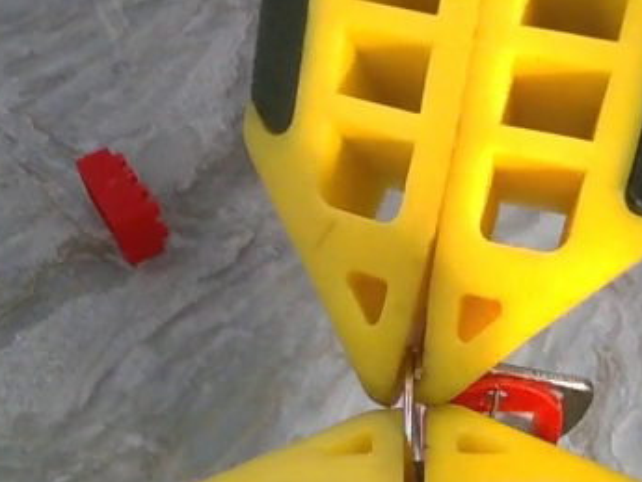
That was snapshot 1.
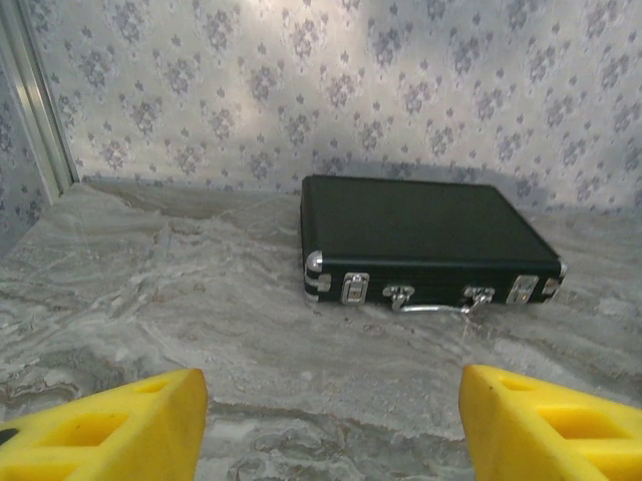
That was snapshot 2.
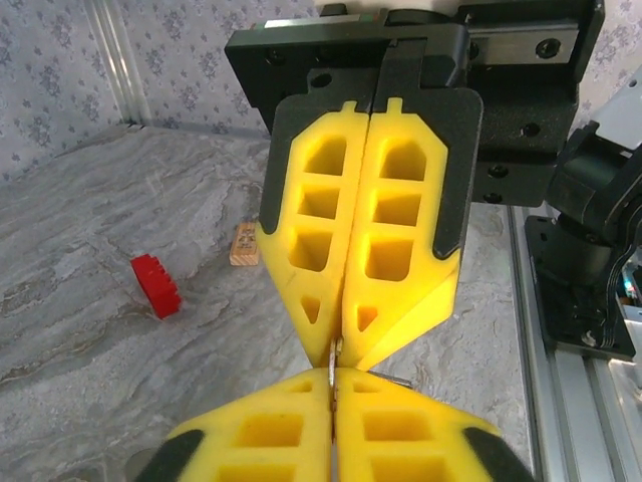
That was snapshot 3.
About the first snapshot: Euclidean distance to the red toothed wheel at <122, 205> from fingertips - 12.4 in
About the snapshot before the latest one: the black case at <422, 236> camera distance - 18.2 in
